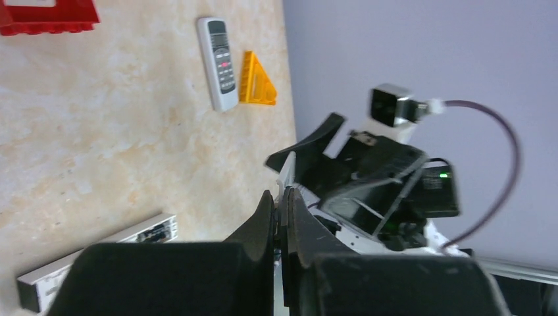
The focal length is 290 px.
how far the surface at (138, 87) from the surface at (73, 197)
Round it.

13 centimeters

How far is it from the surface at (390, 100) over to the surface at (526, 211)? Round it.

67 centimeters

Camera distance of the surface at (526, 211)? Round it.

71 centimeters

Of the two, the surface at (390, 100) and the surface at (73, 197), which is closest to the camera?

The surface at (73, 197)

